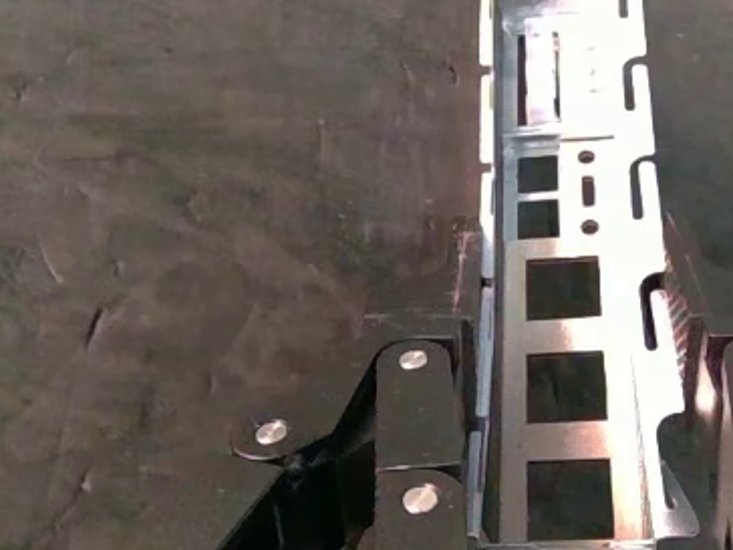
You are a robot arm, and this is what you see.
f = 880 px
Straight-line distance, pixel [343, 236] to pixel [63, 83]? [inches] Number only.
2.2
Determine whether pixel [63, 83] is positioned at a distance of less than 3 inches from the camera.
No
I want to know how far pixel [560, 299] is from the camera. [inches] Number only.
6.4
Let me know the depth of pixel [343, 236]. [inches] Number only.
6.9
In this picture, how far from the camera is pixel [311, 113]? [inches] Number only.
7.1
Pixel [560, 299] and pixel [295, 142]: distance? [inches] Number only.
2.4
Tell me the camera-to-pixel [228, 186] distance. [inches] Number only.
6.7
